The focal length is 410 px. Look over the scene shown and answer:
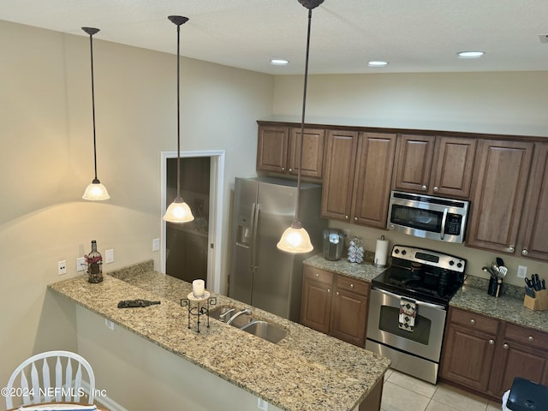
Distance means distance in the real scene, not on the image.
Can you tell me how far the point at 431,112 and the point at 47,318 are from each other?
387cm

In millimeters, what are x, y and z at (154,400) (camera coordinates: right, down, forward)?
(-815, 1329, 2781)

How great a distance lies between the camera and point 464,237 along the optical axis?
371cm

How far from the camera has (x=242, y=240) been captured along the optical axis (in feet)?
15.0

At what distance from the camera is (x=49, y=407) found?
6.98 ft

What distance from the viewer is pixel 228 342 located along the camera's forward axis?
2.49m

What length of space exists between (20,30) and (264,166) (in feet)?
9.12

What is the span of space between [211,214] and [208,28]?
2.46 metres

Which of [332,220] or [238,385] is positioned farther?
[332,220]

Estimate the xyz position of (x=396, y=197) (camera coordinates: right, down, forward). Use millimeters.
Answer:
(1194, -80, 3988)

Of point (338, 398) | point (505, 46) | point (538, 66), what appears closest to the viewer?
point (338, 398)

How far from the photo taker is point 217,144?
4.29 m

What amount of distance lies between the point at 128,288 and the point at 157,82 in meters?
1.78

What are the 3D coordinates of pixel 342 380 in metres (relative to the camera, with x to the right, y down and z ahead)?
(0.37, 0.94, 2.20)

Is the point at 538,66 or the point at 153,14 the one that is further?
the point at 538,66

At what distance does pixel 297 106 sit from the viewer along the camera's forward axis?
4871 mm

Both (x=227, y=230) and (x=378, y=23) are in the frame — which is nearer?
(x=378, y=23)

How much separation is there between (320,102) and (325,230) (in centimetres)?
149

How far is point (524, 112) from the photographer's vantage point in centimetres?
361

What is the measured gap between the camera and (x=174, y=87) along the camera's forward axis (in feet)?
12.2

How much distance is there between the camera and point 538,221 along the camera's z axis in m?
3.38

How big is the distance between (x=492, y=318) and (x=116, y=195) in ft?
10.9

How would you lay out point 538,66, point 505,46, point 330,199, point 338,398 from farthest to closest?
point 330,199 → point 538,66 → point 505,46 → point 338,398
